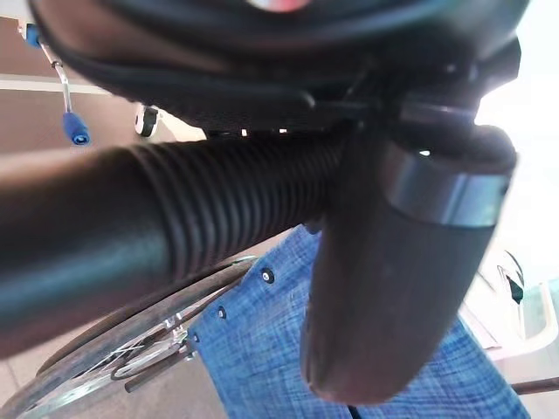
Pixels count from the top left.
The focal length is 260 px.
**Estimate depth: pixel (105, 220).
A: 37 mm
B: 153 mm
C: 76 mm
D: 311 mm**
A: 37 mm

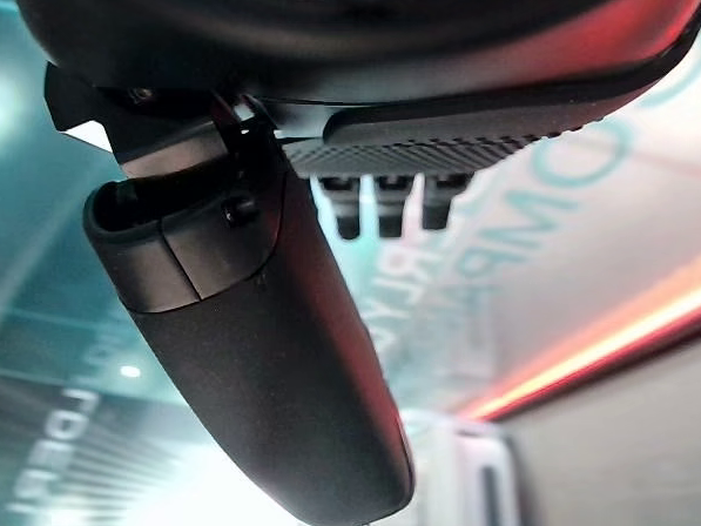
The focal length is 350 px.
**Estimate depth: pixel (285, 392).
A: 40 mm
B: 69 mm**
B: 69 mm

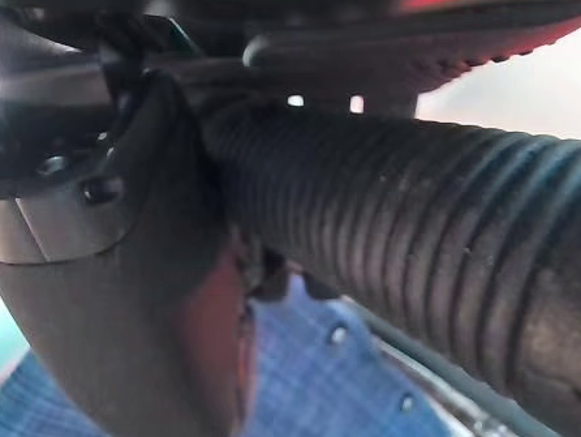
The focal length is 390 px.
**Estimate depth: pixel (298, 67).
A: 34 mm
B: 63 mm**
B: 63 mm

